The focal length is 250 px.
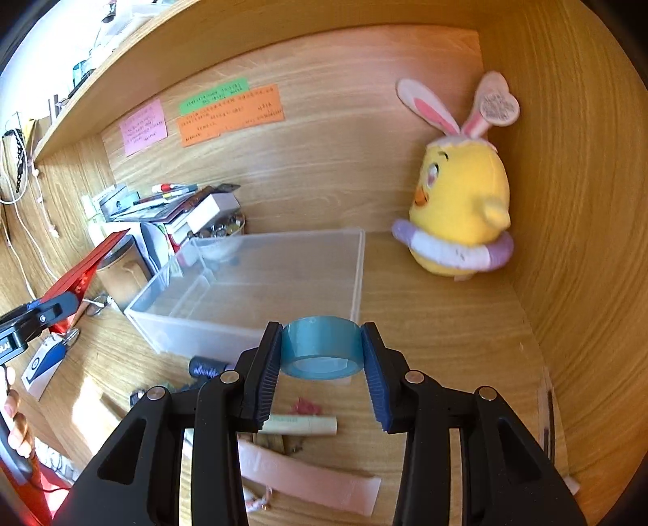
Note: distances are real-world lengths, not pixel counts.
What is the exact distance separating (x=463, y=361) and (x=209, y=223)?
0.42 metres

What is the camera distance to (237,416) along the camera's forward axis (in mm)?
61

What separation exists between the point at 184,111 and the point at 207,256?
0.28 meters

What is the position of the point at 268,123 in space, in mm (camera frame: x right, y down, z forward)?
(-82, -234, 347)

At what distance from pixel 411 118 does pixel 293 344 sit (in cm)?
35.6

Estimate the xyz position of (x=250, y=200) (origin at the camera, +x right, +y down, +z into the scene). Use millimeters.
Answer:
(-126, -126, 435)

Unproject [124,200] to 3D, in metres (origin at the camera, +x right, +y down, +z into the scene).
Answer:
(-0.444, -0.156, 0.427)

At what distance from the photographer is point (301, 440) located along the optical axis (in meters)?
0.17

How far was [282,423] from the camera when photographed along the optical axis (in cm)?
16.8

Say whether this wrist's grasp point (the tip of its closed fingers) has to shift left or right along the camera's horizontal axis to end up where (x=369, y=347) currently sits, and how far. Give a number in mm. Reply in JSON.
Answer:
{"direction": "right", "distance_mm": 19}

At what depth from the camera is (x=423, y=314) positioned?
266 millimetres

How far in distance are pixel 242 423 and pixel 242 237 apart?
0.948 ft

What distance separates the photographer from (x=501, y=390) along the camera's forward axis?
167mm

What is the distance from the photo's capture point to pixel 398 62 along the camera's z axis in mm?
253

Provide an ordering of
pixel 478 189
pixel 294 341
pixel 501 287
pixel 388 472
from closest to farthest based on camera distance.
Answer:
pixel 294 341
pixel 388 472
pixel 478 189
pixel 501 287

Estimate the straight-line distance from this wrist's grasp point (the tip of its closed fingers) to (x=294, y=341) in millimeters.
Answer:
27

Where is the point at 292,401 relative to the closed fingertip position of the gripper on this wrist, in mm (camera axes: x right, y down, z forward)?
(-26, 86, 77)

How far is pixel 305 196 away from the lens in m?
0.41

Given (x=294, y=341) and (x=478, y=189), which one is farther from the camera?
(x=478, y=189)

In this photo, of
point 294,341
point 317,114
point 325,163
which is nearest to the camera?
point 294,341

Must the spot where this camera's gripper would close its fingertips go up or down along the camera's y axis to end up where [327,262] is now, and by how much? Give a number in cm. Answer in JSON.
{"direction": "up", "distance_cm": 4.5}

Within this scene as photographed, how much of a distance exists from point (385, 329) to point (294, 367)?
172 mm

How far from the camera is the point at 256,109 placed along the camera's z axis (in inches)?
13.14

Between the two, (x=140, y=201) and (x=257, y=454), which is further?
(x=140, y=201)

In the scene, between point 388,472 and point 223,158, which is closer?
point 388,472

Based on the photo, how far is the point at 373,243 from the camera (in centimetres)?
40.4

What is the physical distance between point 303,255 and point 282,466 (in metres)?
0.25
